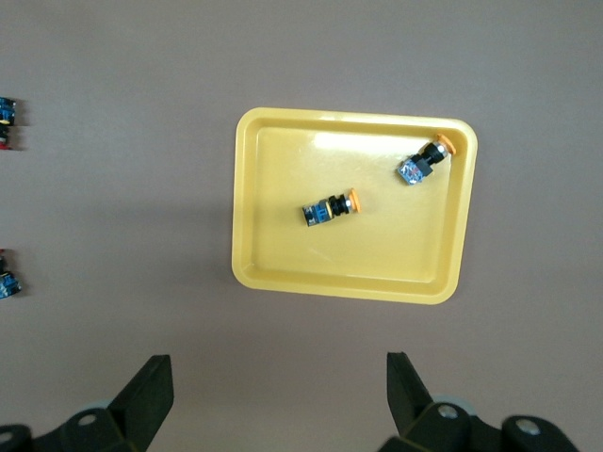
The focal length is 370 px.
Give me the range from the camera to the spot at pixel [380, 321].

Its depth is about 57.0 cm.

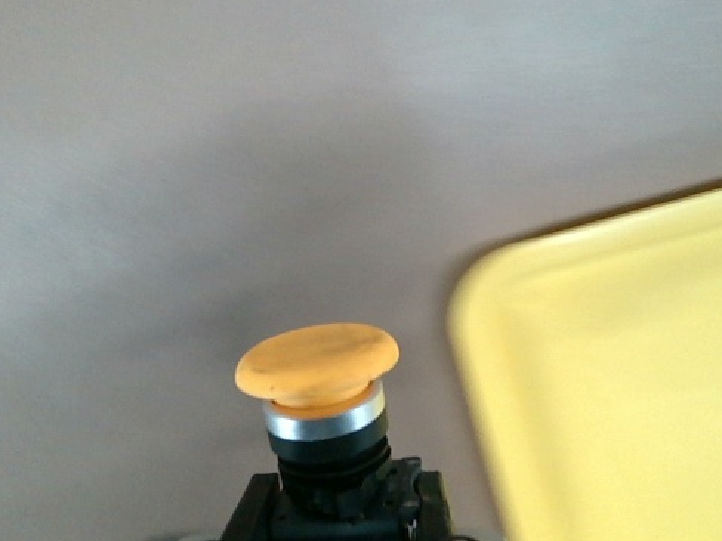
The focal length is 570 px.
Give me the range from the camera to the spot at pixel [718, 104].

Its depth is about 24.5 cm.

